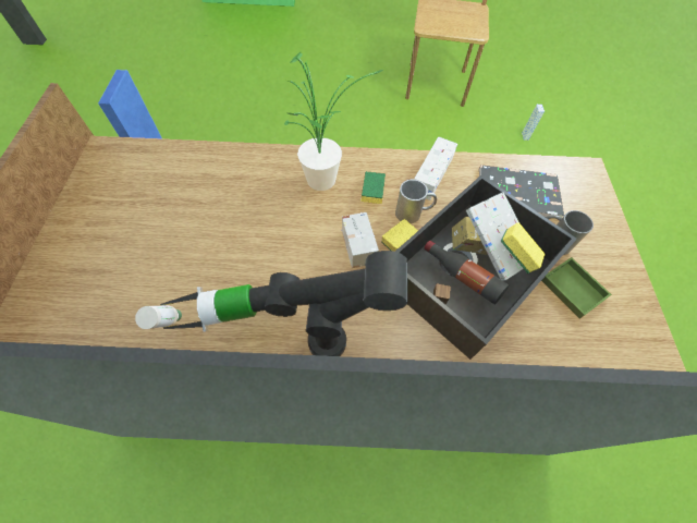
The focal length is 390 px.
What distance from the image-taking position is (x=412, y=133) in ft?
8.20

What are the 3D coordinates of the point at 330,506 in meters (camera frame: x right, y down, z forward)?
(-0.068, 0.931, 1.469)

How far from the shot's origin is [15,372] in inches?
24.30

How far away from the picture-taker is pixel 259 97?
2.64 meters

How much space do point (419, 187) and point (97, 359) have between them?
0.87 meters

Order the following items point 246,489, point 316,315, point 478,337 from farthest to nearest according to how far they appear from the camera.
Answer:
1. point 246,489
2. point 478,337
3. point 316,315

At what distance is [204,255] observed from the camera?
107.9 centimetres

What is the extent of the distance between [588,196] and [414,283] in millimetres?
721

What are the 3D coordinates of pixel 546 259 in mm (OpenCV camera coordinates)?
(560, -5, 1094)

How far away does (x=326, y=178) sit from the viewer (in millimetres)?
1144

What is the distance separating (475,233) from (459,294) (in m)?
0.17

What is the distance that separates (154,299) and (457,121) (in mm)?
2239

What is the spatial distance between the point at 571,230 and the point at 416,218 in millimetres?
407

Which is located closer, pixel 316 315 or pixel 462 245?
pixel 316 315

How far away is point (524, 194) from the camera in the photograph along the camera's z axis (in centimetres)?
119.2

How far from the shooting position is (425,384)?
58.3cm

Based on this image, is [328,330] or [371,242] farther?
[371,242]

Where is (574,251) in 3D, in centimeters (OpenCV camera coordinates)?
(65.2, -3.0, 111.4)

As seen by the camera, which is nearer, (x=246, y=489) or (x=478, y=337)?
(x=478, y=337)

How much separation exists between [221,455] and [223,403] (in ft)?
3.03

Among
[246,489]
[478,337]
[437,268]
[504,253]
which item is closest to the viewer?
[478,337]

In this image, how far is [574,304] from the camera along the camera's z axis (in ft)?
3.29

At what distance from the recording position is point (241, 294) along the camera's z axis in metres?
0.84
